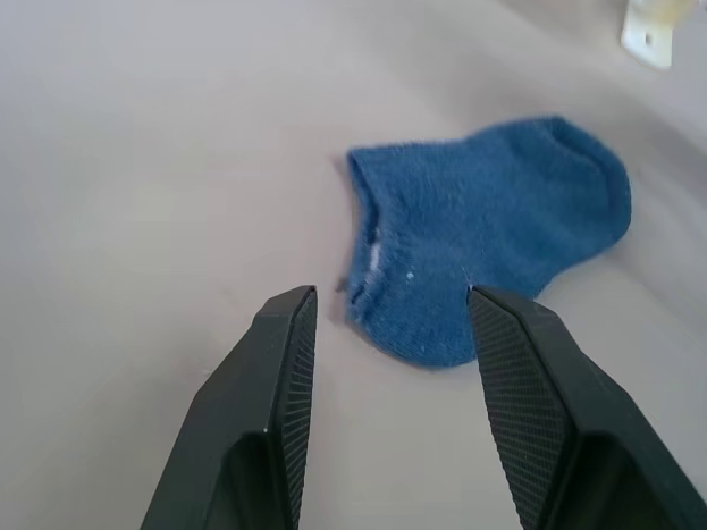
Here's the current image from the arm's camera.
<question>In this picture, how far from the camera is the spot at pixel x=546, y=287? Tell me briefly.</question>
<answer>Somewhere near 19.1 centimeters.</answer>
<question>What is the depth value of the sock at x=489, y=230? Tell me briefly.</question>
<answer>Close to 19.0 centimeters.</answer>
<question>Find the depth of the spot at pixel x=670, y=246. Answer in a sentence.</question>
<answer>The depth is 23.4 centimeters.</answer>
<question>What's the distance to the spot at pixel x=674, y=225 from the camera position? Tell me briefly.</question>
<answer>24.5 centimeters, roughly.</answer>
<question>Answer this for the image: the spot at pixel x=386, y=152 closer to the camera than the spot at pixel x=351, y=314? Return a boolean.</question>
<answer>False</answer>
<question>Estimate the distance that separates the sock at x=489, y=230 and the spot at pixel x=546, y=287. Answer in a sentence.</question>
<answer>That's roughly 3.5 centimeters.</answer>
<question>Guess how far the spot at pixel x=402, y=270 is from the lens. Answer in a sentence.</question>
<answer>I'd say 16.3 centimeters.</answer>
